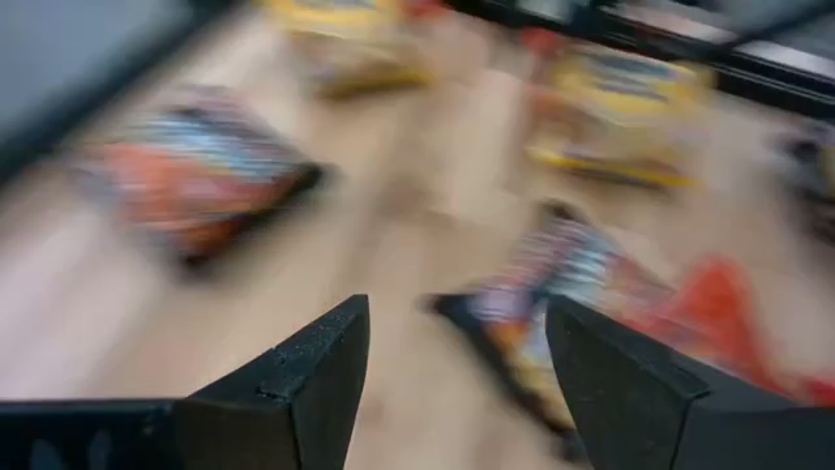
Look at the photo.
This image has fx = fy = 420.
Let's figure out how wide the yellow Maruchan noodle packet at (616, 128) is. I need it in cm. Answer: Around 14 cm.
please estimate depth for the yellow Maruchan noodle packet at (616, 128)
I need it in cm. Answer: Around 36 cm.
